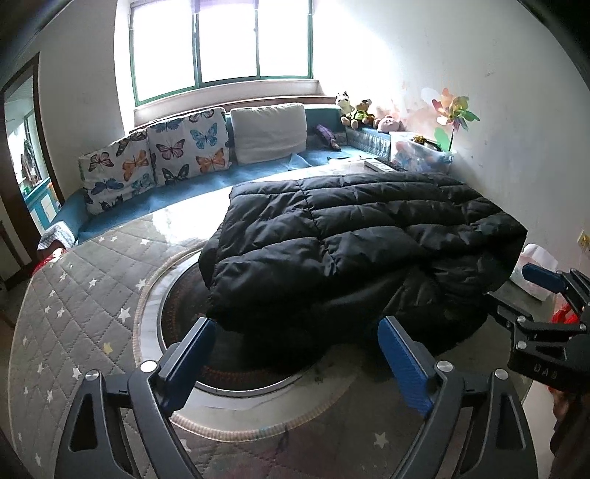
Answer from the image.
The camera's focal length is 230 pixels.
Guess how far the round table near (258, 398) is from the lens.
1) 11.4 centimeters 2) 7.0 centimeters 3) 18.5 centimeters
3
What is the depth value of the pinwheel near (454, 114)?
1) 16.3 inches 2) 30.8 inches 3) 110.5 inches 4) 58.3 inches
2
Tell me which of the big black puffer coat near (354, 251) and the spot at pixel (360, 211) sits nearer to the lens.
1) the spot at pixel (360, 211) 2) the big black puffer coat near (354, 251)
2
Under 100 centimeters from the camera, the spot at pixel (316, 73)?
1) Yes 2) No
2
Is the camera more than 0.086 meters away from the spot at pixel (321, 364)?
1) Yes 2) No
1
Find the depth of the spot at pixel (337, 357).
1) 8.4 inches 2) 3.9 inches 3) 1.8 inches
1
